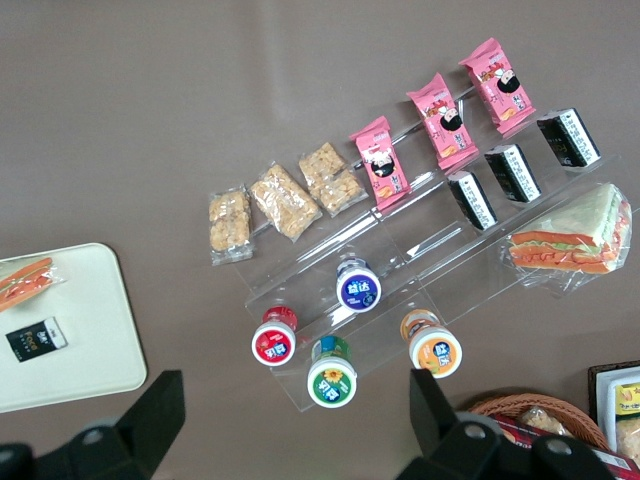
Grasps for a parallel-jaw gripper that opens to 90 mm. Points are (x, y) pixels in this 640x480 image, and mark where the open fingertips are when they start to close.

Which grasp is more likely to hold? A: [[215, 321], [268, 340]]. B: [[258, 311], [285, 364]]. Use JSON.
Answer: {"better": "B", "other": "finger_hits_object"}

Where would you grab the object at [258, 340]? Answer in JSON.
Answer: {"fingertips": [[249, 328], [303, 344]]}

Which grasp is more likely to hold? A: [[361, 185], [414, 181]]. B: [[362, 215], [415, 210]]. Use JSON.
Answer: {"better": "A", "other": "slips"}

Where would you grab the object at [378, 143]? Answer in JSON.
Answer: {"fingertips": [[358, 173], [400, 156]]}

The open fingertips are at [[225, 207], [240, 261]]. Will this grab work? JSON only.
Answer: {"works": false, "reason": "slips"}

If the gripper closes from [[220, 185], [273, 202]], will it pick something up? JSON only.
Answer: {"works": false, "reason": "slips"}

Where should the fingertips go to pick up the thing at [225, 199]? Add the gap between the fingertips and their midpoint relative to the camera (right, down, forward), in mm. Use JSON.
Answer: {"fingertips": [[205, 228], [257, 221]], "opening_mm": 84, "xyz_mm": [-147, -24, 610]}

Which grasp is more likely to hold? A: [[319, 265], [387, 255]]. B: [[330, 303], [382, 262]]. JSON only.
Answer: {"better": "B", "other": "slips"}

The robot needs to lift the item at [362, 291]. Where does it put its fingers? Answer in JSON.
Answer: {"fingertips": [[329, 292], [384, 277]]}

